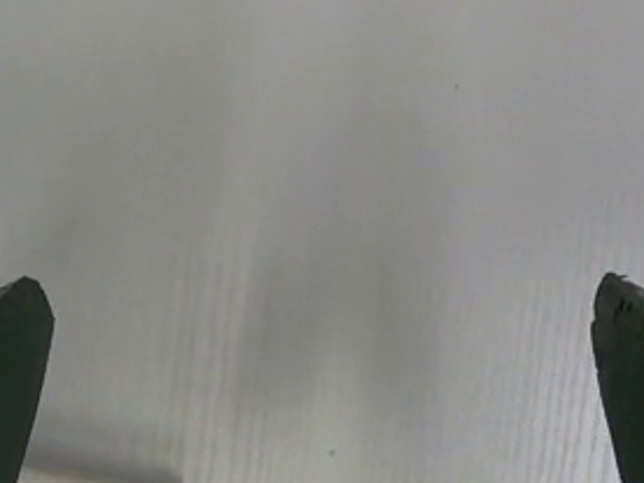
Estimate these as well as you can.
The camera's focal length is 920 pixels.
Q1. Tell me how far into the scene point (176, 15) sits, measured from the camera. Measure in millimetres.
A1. 294 millimetres.

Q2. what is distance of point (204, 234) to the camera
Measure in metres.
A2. 0.291 metres.

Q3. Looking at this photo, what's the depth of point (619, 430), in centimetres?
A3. 13.8 centimetres.

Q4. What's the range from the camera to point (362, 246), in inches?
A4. 11.3 inches.

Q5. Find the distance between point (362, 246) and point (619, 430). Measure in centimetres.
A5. 15.5 centimetres.

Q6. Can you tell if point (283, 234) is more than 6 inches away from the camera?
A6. Yes.

